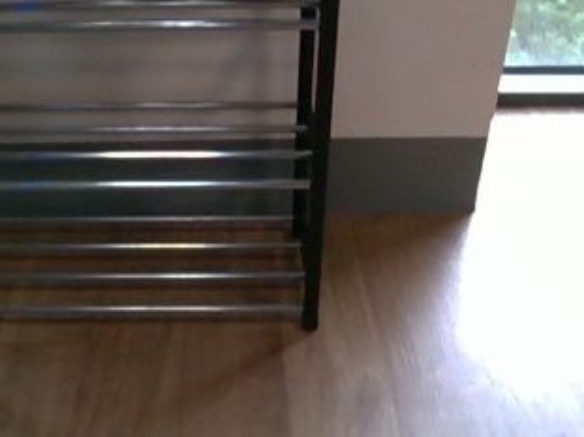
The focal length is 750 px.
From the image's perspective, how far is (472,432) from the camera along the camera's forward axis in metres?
0.74

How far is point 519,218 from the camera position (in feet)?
3.46

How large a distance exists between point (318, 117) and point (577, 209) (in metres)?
0.52

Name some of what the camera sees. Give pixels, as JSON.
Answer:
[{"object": "rack", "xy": [87, 15]}]

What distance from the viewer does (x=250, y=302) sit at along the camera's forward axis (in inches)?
34.96

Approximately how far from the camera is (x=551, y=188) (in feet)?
3.70

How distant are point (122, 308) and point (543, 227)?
1.887 ft

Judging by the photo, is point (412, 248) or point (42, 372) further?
point (412, 248)

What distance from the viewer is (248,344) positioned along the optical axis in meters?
0.83

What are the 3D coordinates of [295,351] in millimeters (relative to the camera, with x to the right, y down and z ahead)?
(3, 145, 820)

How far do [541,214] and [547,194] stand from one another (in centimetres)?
6.3

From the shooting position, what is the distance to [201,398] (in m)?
0.76

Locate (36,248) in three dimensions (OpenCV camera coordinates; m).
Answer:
(-0.327, 0.039, 0.937)

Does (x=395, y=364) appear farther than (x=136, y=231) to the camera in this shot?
No

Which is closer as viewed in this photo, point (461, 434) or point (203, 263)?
point (461, 434)

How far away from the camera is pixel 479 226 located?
1.04 m

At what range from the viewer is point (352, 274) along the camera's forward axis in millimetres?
933

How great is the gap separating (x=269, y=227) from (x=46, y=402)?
1.294ft
